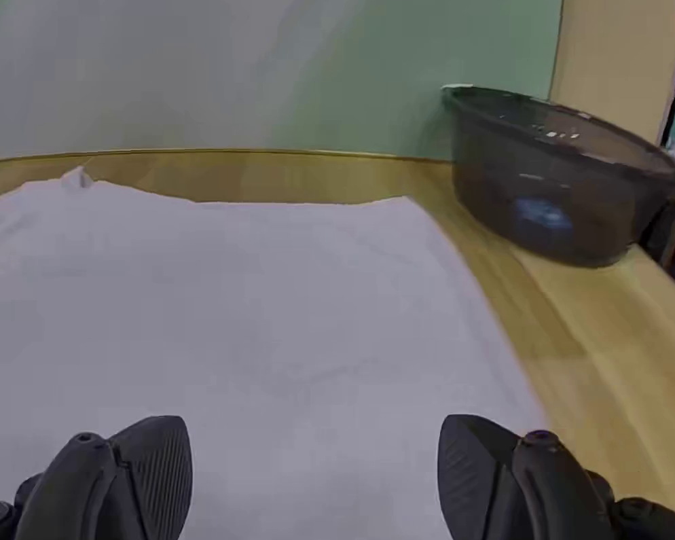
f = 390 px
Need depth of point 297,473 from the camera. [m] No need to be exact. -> Looks like 0.21 meters.
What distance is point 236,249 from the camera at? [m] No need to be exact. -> Its depth is about 0.39 meters.
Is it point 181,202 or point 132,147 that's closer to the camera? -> Point 181,202 is closer.
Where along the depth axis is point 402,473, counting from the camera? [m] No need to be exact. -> 0.22 meters or so.
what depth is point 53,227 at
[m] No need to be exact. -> Roughly 0.38 meters from the viewpoint.
